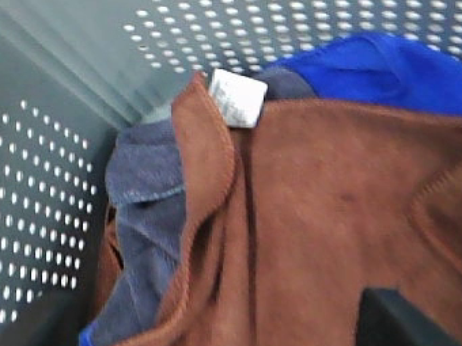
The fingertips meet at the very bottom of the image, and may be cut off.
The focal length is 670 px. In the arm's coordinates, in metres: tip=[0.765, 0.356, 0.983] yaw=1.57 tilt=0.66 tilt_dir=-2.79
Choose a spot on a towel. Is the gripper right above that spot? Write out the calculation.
Towel: pixel (326, 315)
Going straight down, the gripper lands at: (304, 336)
Error right in the picture ≈ 0.009 m
Error up in the picture ≈ 0.009 m
Picture right, in the arm's axes = (cos(yaw), sin(yaw)) = (cos(1.57), sin(1.57)) = (0.001, 1.000)
Picture up, in the arm's axes = (-sin(yaw), cos(yaw)) = (-1.000, 0.001)
Move = error right × picture right + error up × picture up = 0.009 × (0.001, 1.000) + 0.009 × (-1.000, 0.001) = (-0.009, 0.009) m
New position = tip + move = (0.765, 0.356) + (-0.009, 0.009) = (0.756, 0.365) m
Length of the move = √((-0.009)² + 0.009²) = 0.013 m
Lined up (within 0.02 m)? 0.013 < 0.02, so yes
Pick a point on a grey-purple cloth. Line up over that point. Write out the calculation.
Grey-purple cloth: pixel (150, 205)
Going straight down, the gripper lands at: (304, 336)
Error right in the picture ≈ -0.077 m
Error up in the picture ≈ 0.061 m
Picture right, in the arm's axes = (cos(yaw), sin(yaw)) = (cos(1.57), sin(1.57)) = (0.001, 1.000)
Picture up, in the arm's axes = (-sin(yaw), cos(yaw)) = (-1.000, 0.001)
Move = error right × picture right + error up × picture up = -0.077 × (0.001, 1.000) + 0.061 × (-1.000, 0.001) = (-0.061, -0.077) m
New position = tip + move = (0.765, 0.356) + (-0.061, -0.077) = (0.704, 0.279) m
Length of the move = √((-0.061)² + (-0.077)²) = 0.098 m
Lined up to begin with (within 0.02 m)? 0.098 ≥ 0.02, so no
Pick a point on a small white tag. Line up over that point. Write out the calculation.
Small white tag: pixel (238, 98)
Going straight down, the gripper lands at: (304, 336)
Error right in the picture ≈ -0.032 m
Error up in the picture ≈ 0.112 m
Picture right, in the arm's axes = (cos(yaw), sin(yaw)) = (cos(1.57), sin(1.57)) = (0.001, 1.000)
Picture up, in the arm's axes = (-sin(yaw), cos(yaw)) = (-1.000, 0.001)
Move = error right × picture right + error up × picture up = -0.032 × (0.001, 1.000) + 0.112 × (-1.000, 0.001) = (-0.112, -0.032) m
New position = tip + move = (0.765, 0.356) + (-0.112, -0.032) = (0.653, 0.324) m
Length of the move = √((-0.112)² + (-0.032)²) = 0.116 m
Lined up to begin with (within 0.02 m)? 0.116 ≥ 0.02, so no
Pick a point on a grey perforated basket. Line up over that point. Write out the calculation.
Grey perforated basket: pixel (25, 139)
Going straight down, the gripper lands at: (304, 336)
Error right in the picture ≈ -0.125 m
Error up in the picture ≈ 0.087 m
Picture right, in the arm's axes = (cos(yaw), sin(yaw)) = (cos(1.57), sin(1.57)) = (0.001, 1.000)
Picture up, in the arm's axes = (-sin(yaw), cos(yaw)) = (-1.000, 0.001)
Move = error right × picture right + error up × picture up = -0.125 × (0.001, 1.000) + 0.087 × (-1.000, 0.001) = (-0.087, -0.125) m
New position = tip + move = (0.765, 0.356) + (-0.087, -0.125) = (0.678, 0.231) m
Length of the move = √((-0.087)² + (-0.125)²) = 0.152 m
Lined up to begin with (within 0.02 m)? 0.152 ≥ 0.02, so no
